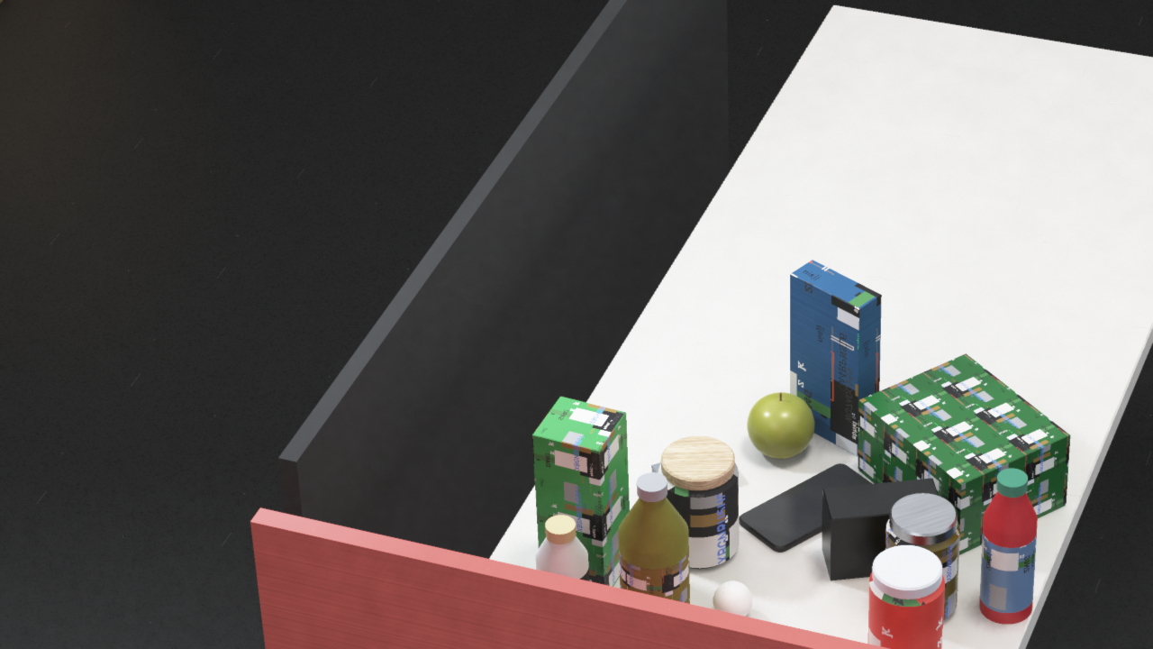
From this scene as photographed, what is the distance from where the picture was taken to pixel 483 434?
3.91 meters

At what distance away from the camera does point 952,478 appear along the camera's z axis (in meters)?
3.48

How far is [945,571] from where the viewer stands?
3392mm

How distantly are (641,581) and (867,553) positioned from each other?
267 mm

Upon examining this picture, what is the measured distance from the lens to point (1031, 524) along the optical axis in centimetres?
336.8

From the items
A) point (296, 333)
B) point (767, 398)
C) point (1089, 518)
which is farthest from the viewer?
point (296, 333)

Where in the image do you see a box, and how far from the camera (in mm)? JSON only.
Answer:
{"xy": [962, 441], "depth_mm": 3521}

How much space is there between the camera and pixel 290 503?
3435mm

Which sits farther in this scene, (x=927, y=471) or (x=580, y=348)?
(x=580, y=348)

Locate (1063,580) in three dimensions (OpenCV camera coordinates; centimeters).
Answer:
(67.5, 35.5, 472.9)

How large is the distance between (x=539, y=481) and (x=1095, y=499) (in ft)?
5.38

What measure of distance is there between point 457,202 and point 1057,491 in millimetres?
2135

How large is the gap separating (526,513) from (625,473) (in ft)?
0.60

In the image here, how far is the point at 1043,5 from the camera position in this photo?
235.32 inches

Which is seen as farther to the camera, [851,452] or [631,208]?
[631,208]

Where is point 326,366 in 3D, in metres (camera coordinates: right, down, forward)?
(-0.380, 0.064, 5.193)

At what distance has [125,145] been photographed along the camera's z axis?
18.752 feet

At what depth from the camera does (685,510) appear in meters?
3.47
